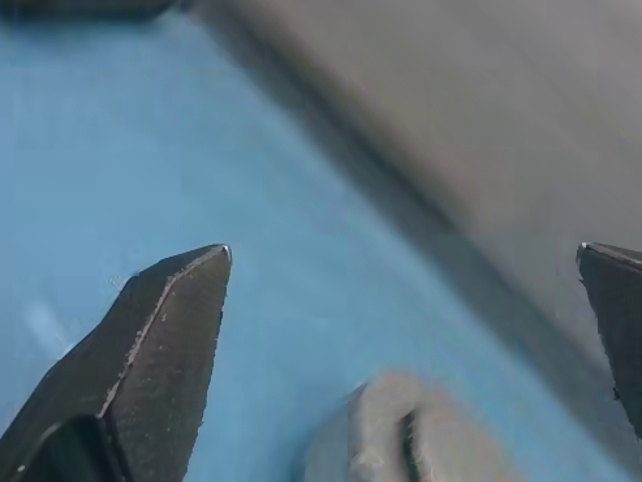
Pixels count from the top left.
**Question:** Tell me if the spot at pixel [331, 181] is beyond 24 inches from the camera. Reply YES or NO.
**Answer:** NO

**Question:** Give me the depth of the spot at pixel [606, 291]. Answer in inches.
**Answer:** 4 inches

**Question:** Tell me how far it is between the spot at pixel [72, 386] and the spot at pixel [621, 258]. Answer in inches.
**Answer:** 3 inches

